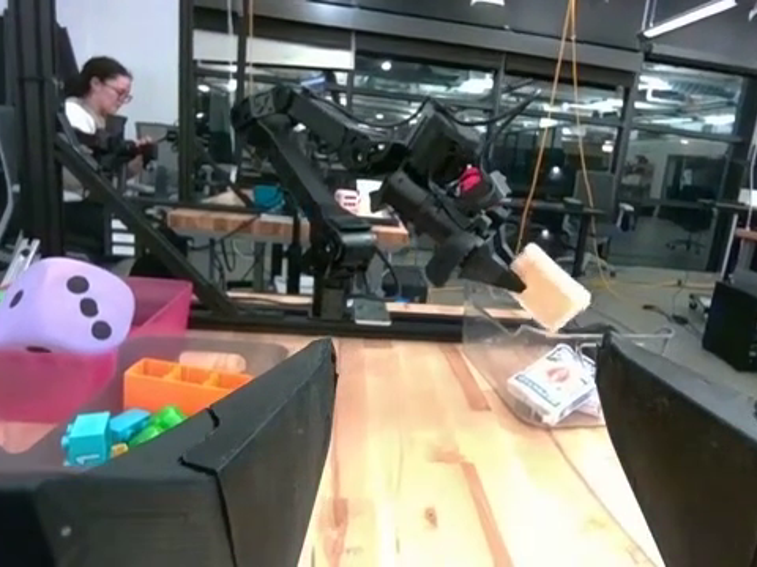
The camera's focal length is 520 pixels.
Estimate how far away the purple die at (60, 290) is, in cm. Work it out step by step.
Real size ≈ 7.9 cm
Edge pixels: (59, 349), (62, 256)
Apparent size = sqrt((62 - 59)^2 + (349 - 256)^2) = 93 px
Distance = focal length * real size / apparent size = 520 * 7.9 / 93 = 44.2 cm
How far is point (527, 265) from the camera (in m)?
0.586
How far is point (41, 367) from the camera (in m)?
0.423
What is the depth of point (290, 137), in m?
0.760
